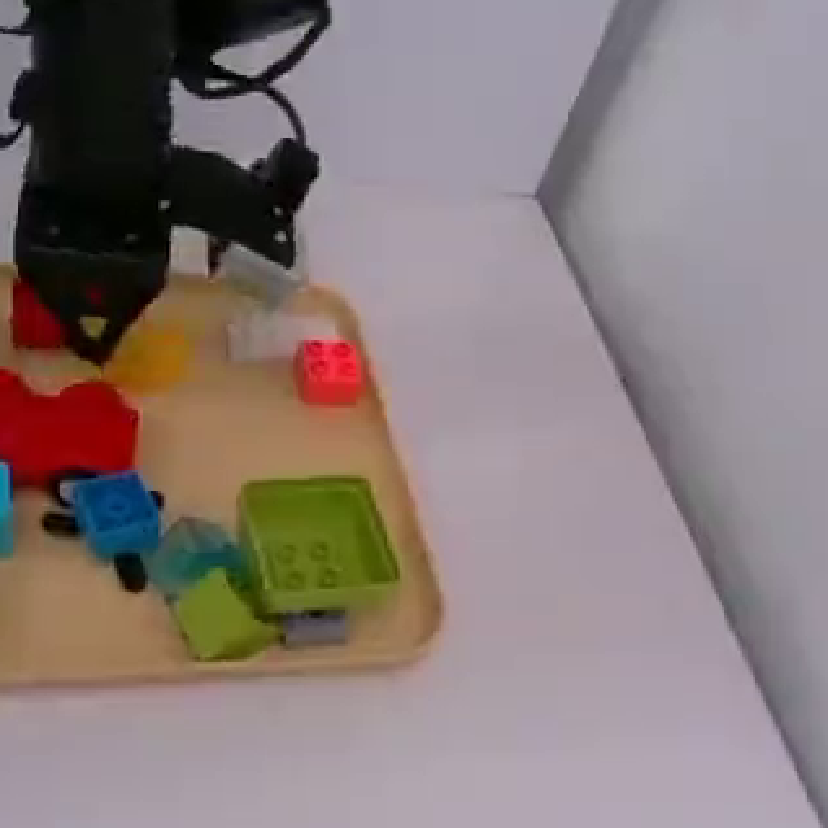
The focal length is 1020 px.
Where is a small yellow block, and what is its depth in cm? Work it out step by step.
Position in the image: (149, 362)
Endpoints: (142, 391), (155, 325)
Apparent span = sqrt((155 - 142)^2 + (391 - 325)^2) = 67 px
True span: about 3.8 cm
Depth = focal length * true span / apparent span = 1020 * 3.8 / 67 = 57.9 cm
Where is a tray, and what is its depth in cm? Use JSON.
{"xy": [232, 426], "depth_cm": 54.8}
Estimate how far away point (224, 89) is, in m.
0.453
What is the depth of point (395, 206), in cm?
72.0
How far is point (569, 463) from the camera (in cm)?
59.5
